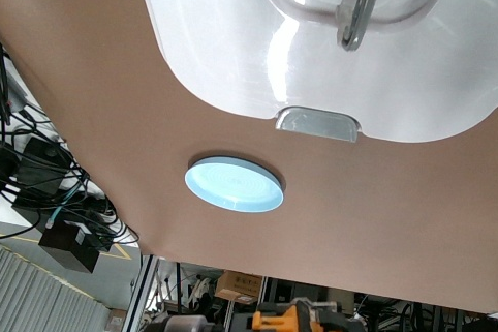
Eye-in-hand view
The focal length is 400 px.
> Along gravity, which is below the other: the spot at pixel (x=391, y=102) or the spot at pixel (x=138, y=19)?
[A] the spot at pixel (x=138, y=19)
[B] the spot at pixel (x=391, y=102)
[A] the spot at pixel (x=138, y=19)
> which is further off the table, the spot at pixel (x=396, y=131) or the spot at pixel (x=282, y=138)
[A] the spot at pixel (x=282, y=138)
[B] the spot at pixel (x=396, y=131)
[B] the spot at pixel (x=396, y=131)
